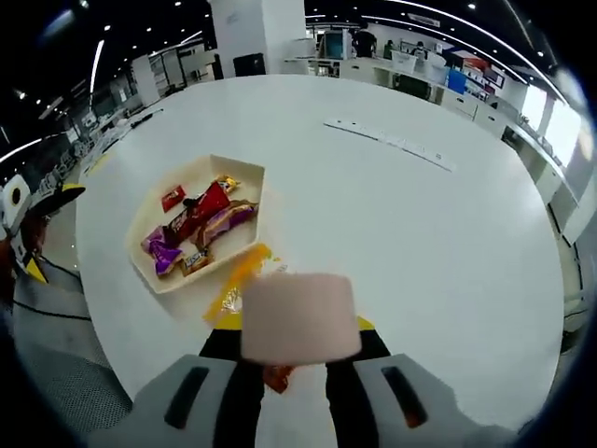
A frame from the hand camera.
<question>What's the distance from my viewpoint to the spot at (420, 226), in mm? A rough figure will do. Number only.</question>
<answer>216</answer>
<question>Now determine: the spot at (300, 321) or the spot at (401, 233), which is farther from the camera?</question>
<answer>spot at (401, 233)</answer>
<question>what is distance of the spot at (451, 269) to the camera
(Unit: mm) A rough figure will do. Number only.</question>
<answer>175</answer>
